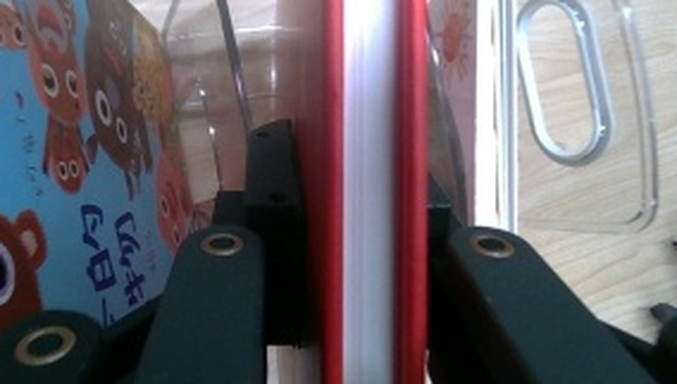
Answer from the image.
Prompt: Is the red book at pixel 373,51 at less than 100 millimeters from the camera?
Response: yes

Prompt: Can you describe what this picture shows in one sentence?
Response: A black gripper holds a red book with its white page edges facing the camera, with a colourful cartoon cover on the left and clear plastic pieces around it.

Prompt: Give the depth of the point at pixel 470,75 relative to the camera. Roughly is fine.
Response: 213 millimeters

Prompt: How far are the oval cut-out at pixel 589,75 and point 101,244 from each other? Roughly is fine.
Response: 209 millimeters

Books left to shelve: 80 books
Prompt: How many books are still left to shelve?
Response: 80 books

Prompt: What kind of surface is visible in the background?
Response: A light wood-grain surface

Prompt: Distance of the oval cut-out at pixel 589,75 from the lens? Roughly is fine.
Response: 234 millimeters

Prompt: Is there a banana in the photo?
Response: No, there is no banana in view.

